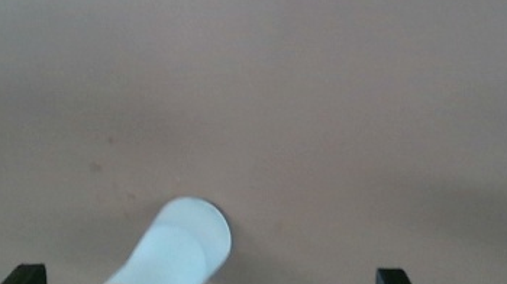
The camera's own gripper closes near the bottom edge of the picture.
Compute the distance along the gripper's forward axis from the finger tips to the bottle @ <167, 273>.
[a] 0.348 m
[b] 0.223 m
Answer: b
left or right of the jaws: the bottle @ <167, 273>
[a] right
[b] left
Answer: b
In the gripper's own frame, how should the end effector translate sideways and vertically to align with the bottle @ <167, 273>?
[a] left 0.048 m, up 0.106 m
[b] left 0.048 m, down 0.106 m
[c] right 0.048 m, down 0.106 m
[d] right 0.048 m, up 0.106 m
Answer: b
